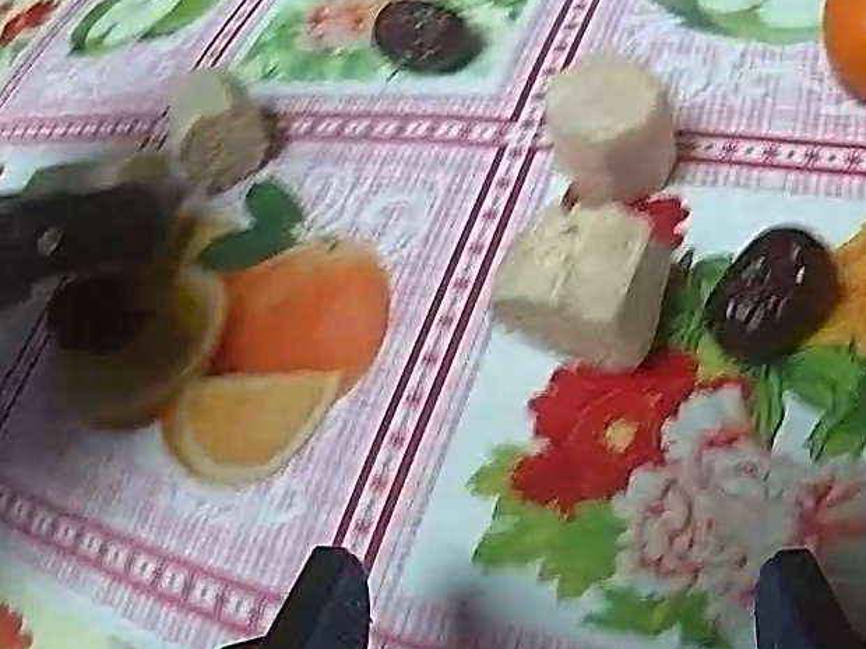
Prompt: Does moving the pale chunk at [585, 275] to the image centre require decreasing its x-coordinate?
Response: yes

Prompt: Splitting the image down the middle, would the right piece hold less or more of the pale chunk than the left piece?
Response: more

